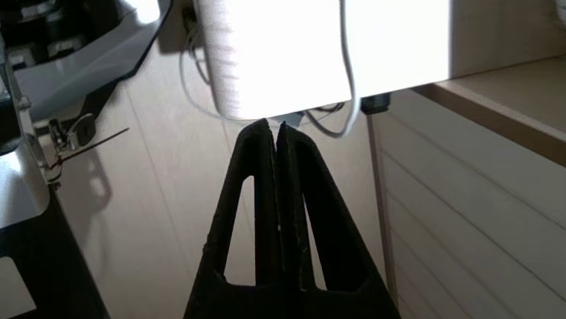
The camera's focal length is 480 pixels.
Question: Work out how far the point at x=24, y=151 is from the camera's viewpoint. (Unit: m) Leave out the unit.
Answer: 0.327

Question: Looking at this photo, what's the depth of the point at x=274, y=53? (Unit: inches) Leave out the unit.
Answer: 16.3

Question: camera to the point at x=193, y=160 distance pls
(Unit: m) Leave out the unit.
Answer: 1.282

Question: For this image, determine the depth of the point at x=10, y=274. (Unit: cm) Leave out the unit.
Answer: 35.6

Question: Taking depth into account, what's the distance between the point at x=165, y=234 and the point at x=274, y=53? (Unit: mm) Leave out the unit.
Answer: 1082

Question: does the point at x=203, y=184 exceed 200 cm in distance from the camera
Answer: no

